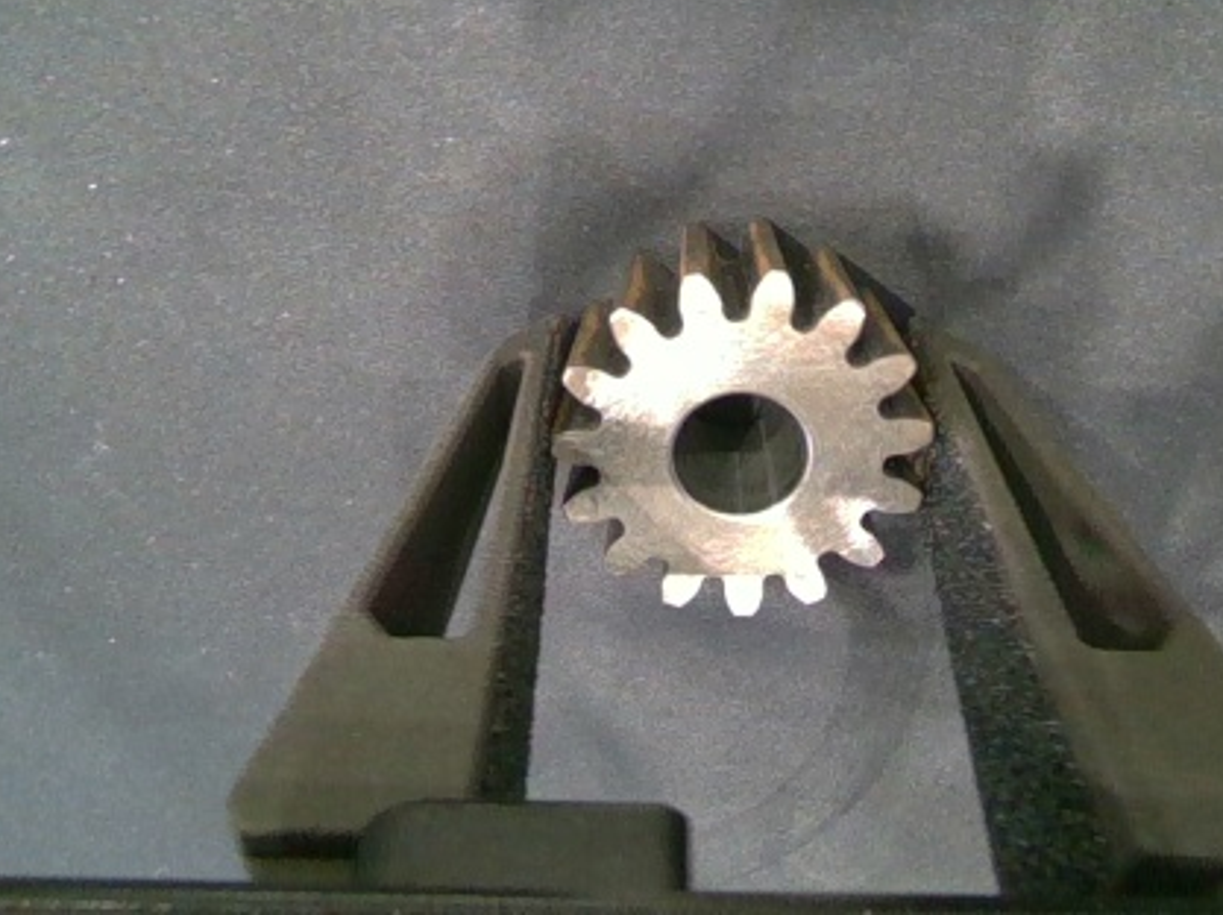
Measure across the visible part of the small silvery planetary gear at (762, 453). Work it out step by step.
Physical size ≈ 4.2 cm
Endpoints: (621, 294), (860, 564)
Size in the image = √((860 - 621)² + (564 - 294)²) = 361 px
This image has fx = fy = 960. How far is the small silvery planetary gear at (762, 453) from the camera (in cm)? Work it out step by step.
Distance from the camera = focal length × physical size / size in the image = 960 × 4.2 / 361 = 11.2 cm
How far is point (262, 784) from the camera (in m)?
0.067
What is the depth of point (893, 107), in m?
0.113
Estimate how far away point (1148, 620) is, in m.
0.081
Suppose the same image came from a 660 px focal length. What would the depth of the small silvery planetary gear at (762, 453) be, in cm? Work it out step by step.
Distance from the camera = focal length × physical size / size in the image = 660 × 4.2 / 361 = 7.7 cm
